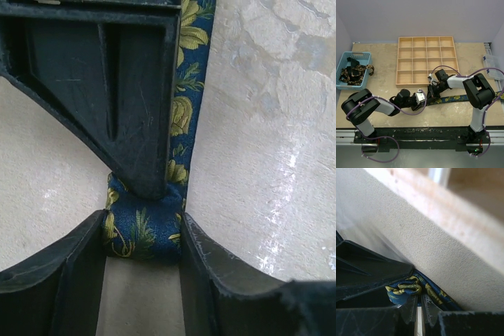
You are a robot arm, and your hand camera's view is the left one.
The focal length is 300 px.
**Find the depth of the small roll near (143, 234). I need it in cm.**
Its depth is about 13.0 centimetres.

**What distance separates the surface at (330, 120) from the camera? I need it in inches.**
6.7 inches from the camera.

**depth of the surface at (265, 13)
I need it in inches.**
Approximately 7.4 inches.

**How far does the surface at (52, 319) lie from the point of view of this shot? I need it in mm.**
It's 65 millimetres away.

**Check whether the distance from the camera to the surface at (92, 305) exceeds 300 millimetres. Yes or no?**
No.

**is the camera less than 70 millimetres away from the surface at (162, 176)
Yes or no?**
No.

